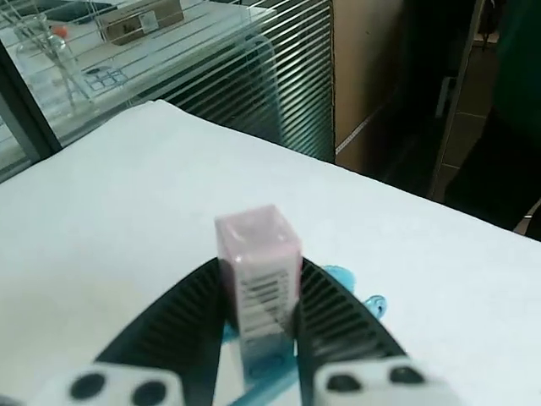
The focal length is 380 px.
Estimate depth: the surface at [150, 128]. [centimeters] The depth is 49.8 centimeters.
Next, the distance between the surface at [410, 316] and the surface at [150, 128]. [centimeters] My estimate is 38.2 centimeters.
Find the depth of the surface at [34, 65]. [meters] Somewhere near 0.551 meters.
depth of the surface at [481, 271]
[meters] Approximately 0.328 meters.
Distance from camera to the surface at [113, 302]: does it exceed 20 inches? No.
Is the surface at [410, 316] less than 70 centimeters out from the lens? Yes.
